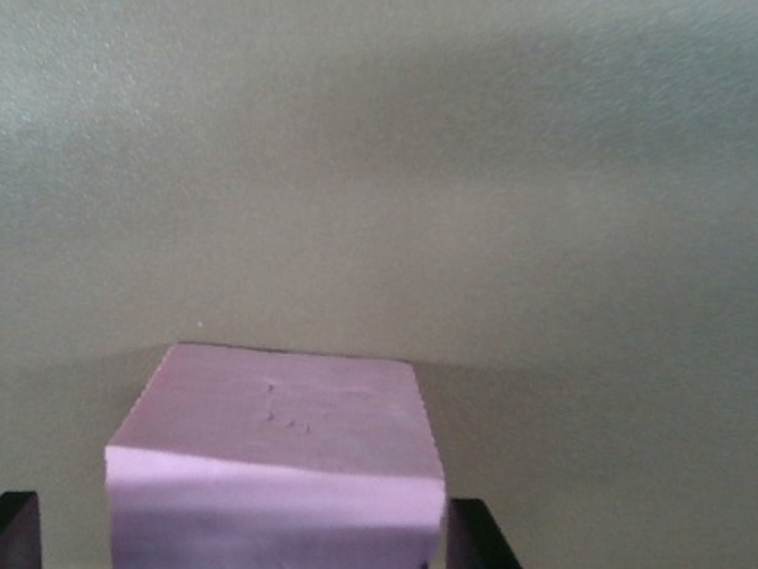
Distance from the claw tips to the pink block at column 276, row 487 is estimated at 4 centimetres.
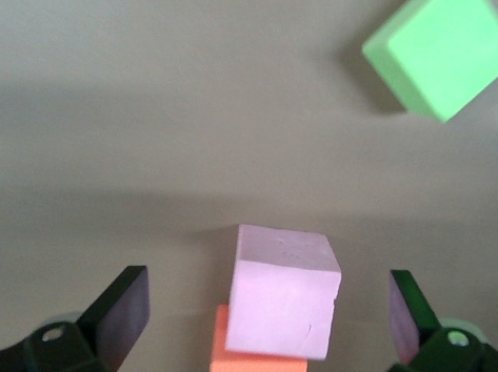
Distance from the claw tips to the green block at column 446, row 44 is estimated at 16 centimetres.
